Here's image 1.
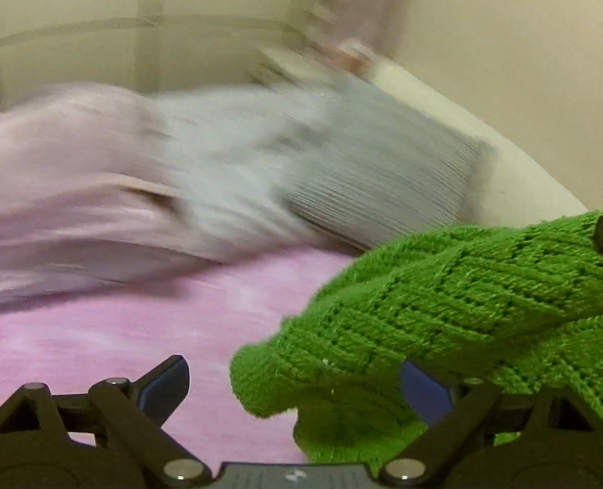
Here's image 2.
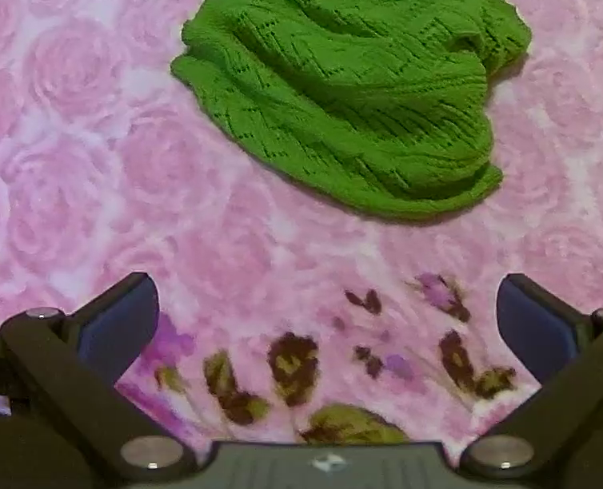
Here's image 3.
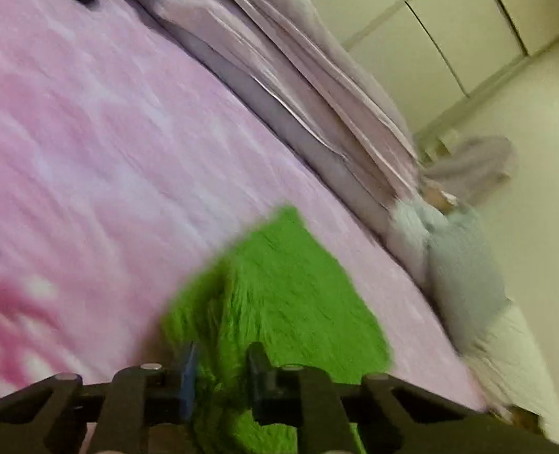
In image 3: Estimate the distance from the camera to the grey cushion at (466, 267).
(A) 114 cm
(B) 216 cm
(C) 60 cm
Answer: (A)
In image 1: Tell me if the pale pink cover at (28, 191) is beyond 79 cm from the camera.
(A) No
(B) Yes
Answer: (A)
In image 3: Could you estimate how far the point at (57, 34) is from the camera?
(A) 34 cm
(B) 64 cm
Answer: (A)
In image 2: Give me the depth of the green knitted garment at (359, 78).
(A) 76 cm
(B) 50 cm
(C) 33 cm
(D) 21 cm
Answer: (B)
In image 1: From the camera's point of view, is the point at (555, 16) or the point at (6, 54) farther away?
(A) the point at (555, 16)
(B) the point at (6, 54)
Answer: (B)
